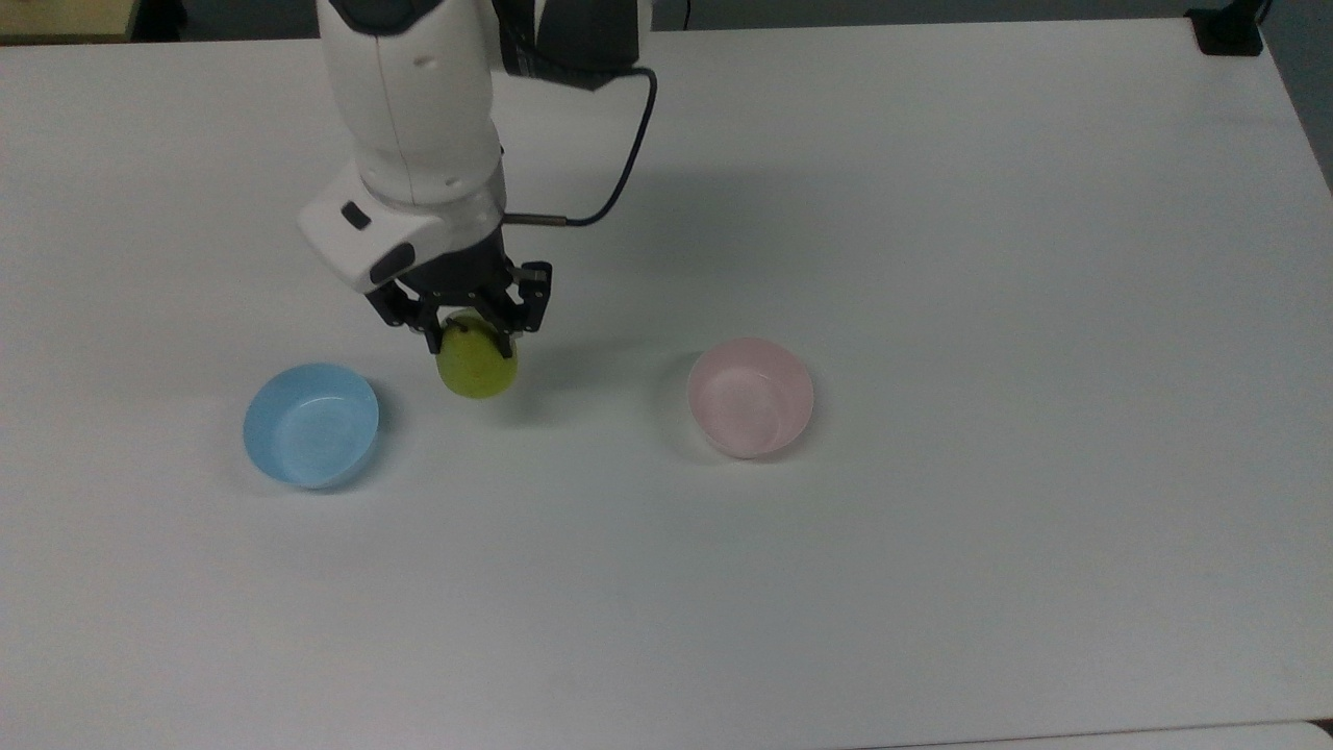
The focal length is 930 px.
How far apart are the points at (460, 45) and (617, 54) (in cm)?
11.2
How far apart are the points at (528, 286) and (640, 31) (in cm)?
21.3
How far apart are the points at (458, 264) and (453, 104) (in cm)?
14.1
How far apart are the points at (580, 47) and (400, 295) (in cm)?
27.1
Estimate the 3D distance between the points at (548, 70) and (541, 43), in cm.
2.3
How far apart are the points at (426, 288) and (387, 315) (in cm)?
8.6
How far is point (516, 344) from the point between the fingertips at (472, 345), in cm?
4.1
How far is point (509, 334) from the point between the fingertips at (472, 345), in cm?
4.5
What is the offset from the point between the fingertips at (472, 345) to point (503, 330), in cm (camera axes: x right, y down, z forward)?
3.3, -1.0, -4.2
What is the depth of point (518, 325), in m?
0.735
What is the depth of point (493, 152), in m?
0.569
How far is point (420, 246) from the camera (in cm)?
57.7
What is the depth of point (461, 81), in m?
0.498
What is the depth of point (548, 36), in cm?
54.6
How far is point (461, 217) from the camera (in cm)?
57.7
